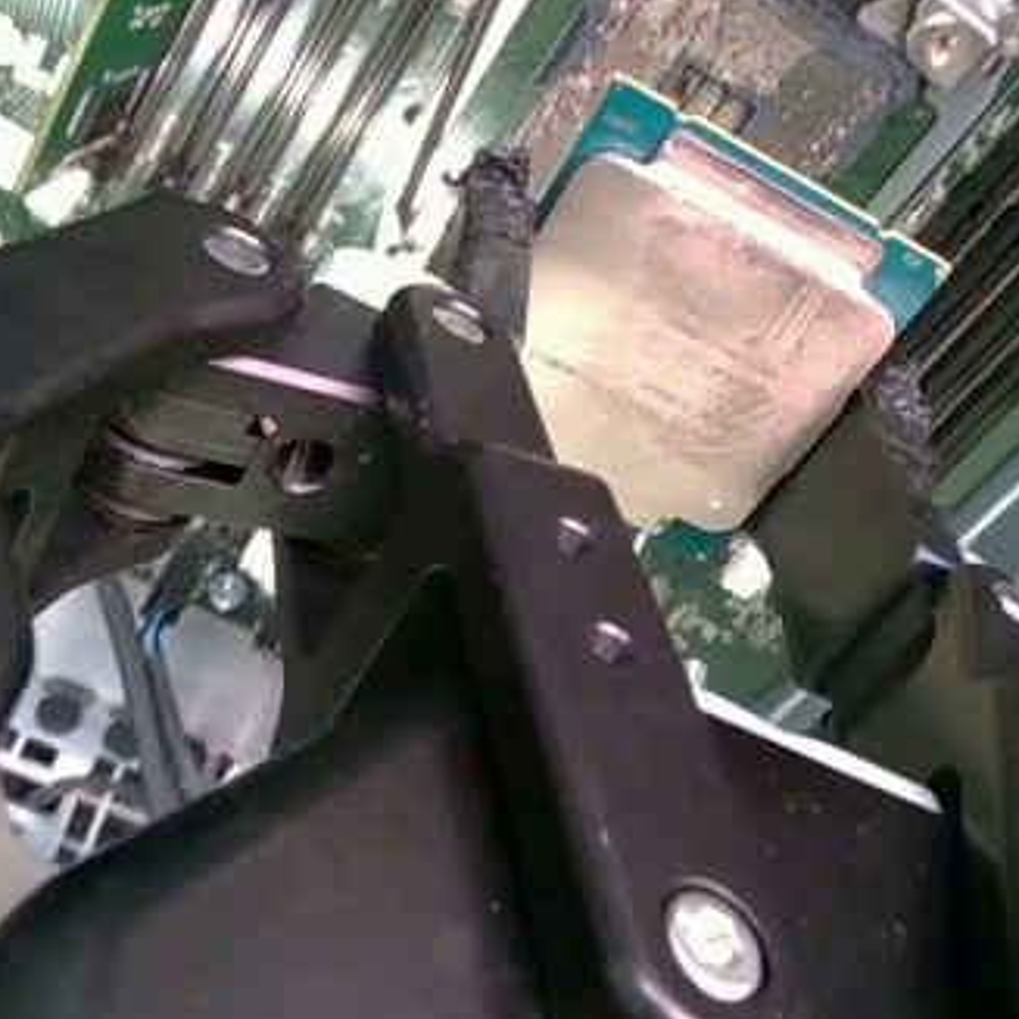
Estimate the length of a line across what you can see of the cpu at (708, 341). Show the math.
Real size ~ 4.2 cm
Edges: (534, 239), (834, 416)
Apparent size = sqrt((834 - 534)**2 + (416 - 239)**2) = 348 px
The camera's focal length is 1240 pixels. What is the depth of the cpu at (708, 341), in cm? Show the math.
Distance from the camera = focal length * real size / apparent size = 1240 * 4.2 / 348 = 15.0 cm
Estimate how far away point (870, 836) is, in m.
0.086
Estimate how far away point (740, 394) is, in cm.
14.7
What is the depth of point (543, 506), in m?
0.087
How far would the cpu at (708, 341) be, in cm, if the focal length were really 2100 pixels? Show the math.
Distance from the camera = focal length * real size / apparent size = 2100 * 4.2 / 348 = 25.3 cm
